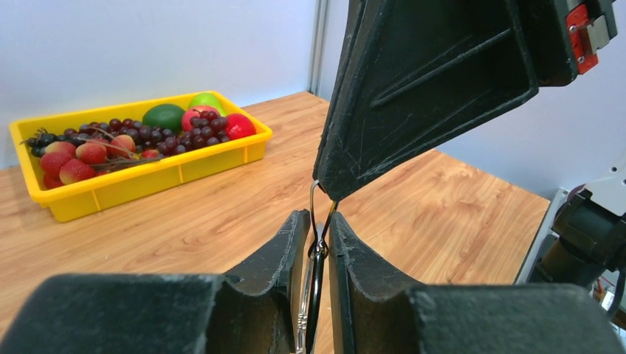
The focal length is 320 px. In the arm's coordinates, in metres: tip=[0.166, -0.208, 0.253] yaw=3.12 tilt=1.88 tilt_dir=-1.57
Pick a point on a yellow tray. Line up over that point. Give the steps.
Yellow tray: at (77, 199)
Spot straight below the gripper: (315, 217)
Gap right in the picture ~ -0.311 m
Gap up in the picture ~ 0.233 m
Picture right, in the arm's axes = (cos(yaw), sin(yaw)) = (cos(3.12), sin(3.12)) = (-1.000, 0.022)
Picture up, in the arm's axes = (-sin(yaw), cos(yaw)) = (-0.022, -1.000)
Move = gap right * picture right + gap up * picture up = -0.311 * (-1.000, 0.022) + 0.233 * (-0.022, -1.000) = (0.306, -0.240) m
Target = tip + move = (0.166, -0.208) + (0.306, -0.240) = (0.472, -0.448) m
Length of the move = sqrt(0.306**2 + (-0.240)**2) = 0.389 m
Lined up before the move (within 0.02 m)? 0.389 >= 0.02, so no
